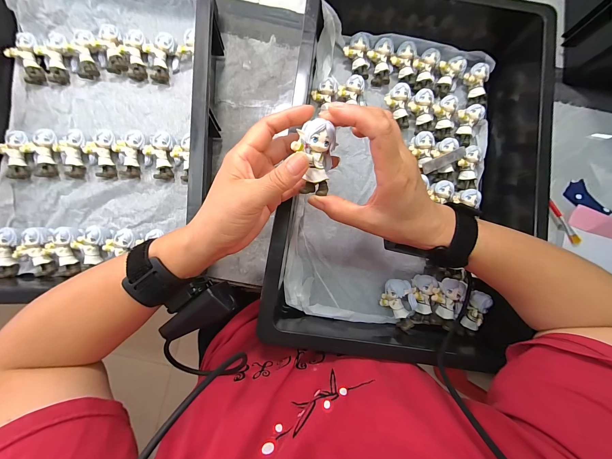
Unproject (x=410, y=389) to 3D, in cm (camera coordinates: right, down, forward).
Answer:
(9.7, 14.8, 23.9)

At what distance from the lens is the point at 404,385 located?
24.3cm

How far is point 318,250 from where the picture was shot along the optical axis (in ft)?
1.174

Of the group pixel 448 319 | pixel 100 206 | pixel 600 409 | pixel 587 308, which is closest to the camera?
pixel 600 409

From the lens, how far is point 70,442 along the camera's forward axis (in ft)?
0.597

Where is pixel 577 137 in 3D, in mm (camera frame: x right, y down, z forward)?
(393, -134, 373)

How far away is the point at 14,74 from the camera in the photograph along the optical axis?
1.159ft

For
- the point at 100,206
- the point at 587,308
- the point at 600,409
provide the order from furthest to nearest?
the point at 100,206, the point at 587,308, the point at 600,409

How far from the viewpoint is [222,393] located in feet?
0.832

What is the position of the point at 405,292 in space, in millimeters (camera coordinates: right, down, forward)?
(128, 81, 332)

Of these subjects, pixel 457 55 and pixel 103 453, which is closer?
pixel 103 453

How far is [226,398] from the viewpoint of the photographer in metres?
0.247

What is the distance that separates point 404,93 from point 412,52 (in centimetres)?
6.4

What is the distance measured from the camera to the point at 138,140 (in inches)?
13.35

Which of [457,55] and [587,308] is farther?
[457,55]

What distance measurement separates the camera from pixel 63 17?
1.196 ft

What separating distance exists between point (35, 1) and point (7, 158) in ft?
0.723

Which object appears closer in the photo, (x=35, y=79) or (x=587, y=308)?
(x=587, y=308)

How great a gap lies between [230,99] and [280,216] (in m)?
0.221

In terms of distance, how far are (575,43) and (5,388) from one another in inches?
29.96

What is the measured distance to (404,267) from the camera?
1.188 ft

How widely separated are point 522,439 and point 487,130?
0.366 meters

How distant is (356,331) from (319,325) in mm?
48
